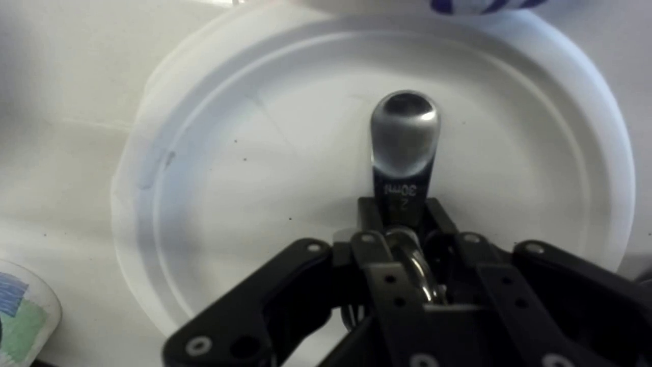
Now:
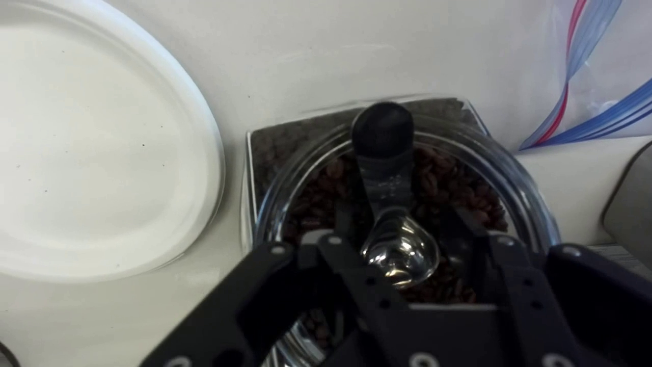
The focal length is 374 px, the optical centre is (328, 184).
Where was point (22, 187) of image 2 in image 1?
hidden
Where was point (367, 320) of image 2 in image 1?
on the gripper
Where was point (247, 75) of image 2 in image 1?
out of view
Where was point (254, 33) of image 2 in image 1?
out of view
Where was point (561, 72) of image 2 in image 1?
out of view
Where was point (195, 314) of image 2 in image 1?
on the gripper
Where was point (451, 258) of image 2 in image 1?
on the gripper
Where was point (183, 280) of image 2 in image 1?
out of view
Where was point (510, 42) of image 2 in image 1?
out of view
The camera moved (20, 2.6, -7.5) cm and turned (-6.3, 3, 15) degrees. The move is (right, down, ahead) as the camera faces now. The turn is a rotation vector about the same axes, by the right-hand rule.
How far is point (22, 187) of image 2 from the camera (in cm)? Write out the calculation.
In image 1: hidden, so can't triangulate
Depth by eye ≈ 27.0 cm
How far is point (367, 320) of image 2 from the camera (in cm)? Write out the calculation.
In image 1: it moves with the camera, so can't triangulate
Depth by eye ≈ 8.2 cm
